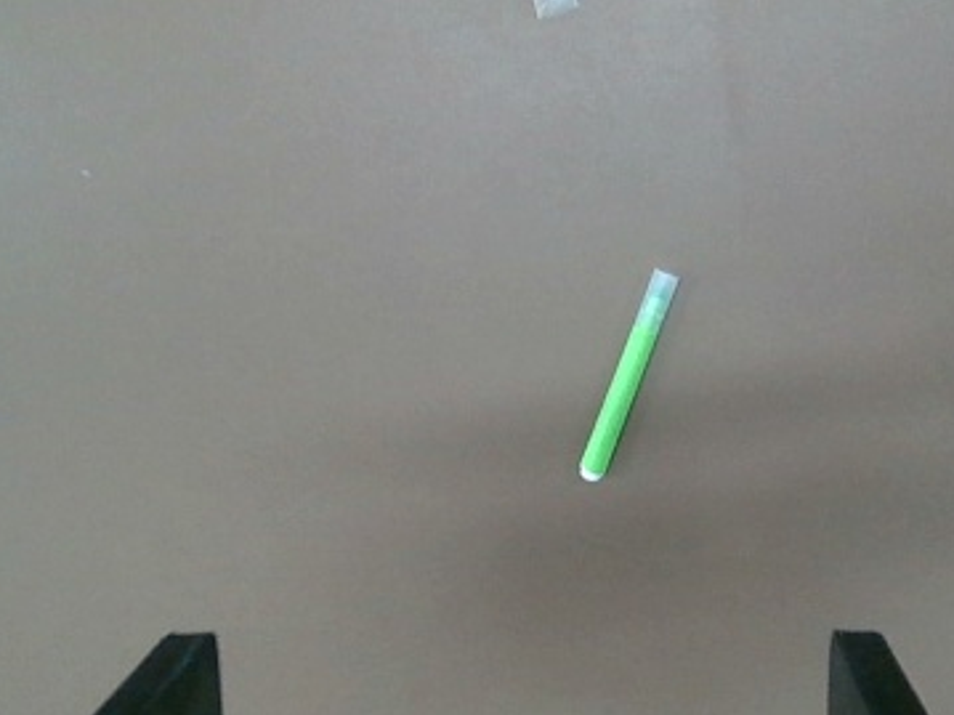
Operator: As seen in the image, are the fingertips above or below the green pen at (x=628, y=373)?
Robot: below
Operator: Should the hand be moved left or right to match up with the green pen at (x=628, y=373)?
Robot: right
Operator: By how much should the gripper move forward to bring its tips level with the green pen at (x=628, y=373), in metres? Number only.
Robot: 0.443
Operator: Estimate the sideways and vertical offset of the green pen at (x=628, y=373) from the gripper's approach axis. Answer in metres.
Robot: right 0.030 and down 0.041
